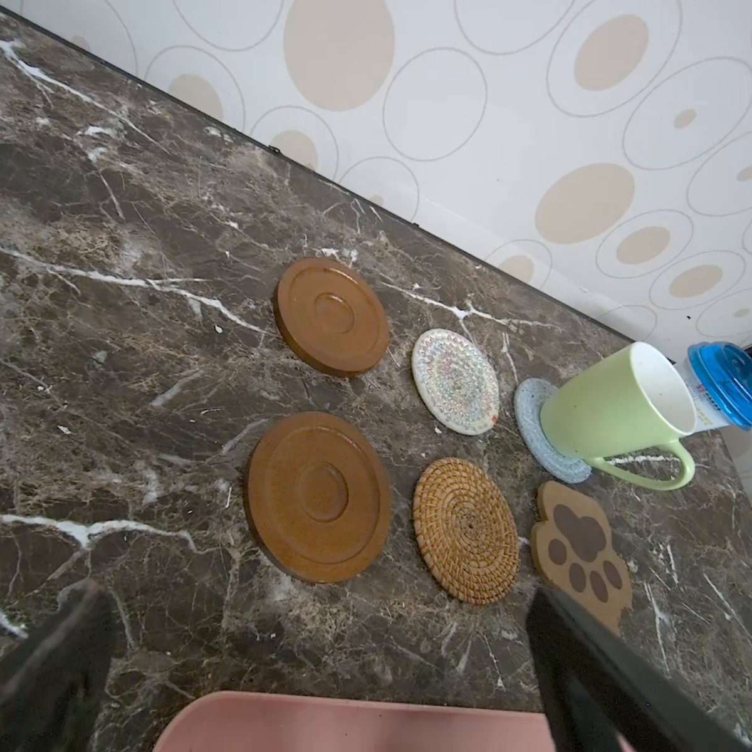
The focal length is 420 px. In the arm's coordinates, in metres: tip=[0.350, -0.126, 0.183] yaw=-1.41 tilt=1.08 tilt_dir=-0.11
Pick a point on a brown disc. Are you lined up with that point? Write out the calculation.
Brown disc: pixel (332, 316)
Where the gripper would land if lowered straight down: (173, 640)
Gap right in the picture ~ 0.095 m
Gap up in the picture ~ 0.229 m
Picture right, in the arm's axes = (cos(yaw), sin(yaw)) = (cos(-1.41), sin(-1.41)) = (0.160, -0.987)
Picture up, in the arm's axes = (-sin(yaw), cos(yaw)) = (0.987, 0.160)
Move = gap right * picture right + gap up * picture up = 0.095 * (0.160, -0.987) + 0.229 * (0.987, 0.160) = (0.241, -0.057) m
Goal = tip + move = (0.350, -0.126) + (0.241, -0.057) = (0.591, -0.183) m
Length of the move = sqrt(0.241**2 + (-0.057)**2) = 0.248 m
Lined up (within 0.02 m)? 0.248 >= 0.02, so no
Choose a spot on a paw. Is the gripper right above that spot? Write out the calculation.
Paw: pixel (579, 546)
Where the gripper would land if lowered straight down: (173, 640)
Gap right in the picture ~ 0.347 m
Gap up in the picture ~ 0.067 m
Picture right, in the arm's axes = (cos(yaw), sin(yaw)) = (cos(-1.41), sin(-1.41)) = (0.160, -0.987)
Picture up, in the arm's axes = (-sin(yaw), cos(yaw)) = (0.987, 0.160)
Move = gap right * picture right + gap up * picture up = 0.347 * (0.160, -0.987) + 0.067 * (0.987, 0.160) = (0.122, -0.332) m
Goal = tip + move = (0.350, -0.126) + (0.122, -0.332) = (0.472, -0.458) m
Length of the move = sqrt(0.122**2 + (-0.332)**2) = 0.354 m
Lined up (within 0.02 m)? 0.354 >= 0.02, so no
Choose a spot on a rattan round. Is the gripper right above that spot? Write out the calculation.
Rattan round: pixel (465, 527)
Where the gripper would land if lowered straight down: (173, 640)
Gap right in the picture ~ 0.214 m
Gap up in the picture ~ 0.072 m
Picture right, in the arm's axes = (cos(yaw), sin(yaw)) = (cos(-1.41), sin(-1.41)) = (0.160, -0.987)
Picture up, in the arm's axes = (-sin(yaw), cos(yaw)) = (0.987, 0.160)
Move = gap right * picture right + gap up * picture up = 0.214 * (0.160, -0.987) + 0.072 * (0.987, 0.160) = (0.105, -0.200) m
Goal = tip + move = (0.350, -0.126) + (0.105, -0.200) = (0.455, -0.326) m
Length of the move = sqrt(0.105**2 + (-0.200)**2) = 0.226 m
Lined up (within 0.02 m)? 0.226 >= 0.02, so no
